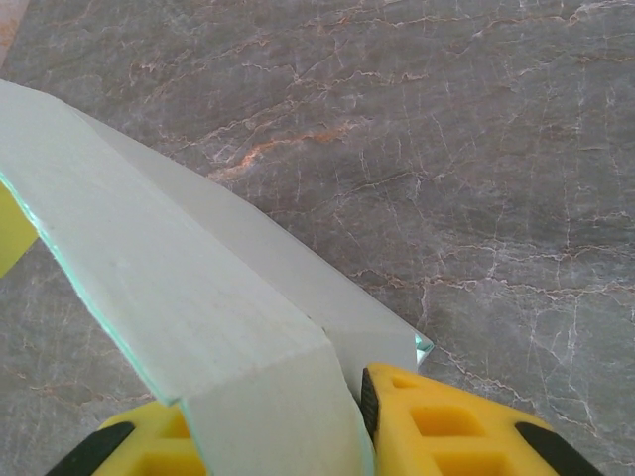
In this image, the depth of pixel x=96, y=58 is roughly 40.7 centimetres.
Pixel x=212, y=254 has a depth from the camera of 8.6 centimetres.
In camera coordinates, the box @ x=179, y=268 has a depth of 7.7 centimetres.
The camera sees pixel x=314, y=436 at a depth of 6.7 centimetres.
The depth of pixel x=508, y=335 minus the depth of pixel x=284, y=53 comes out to -10.3 centimetres.
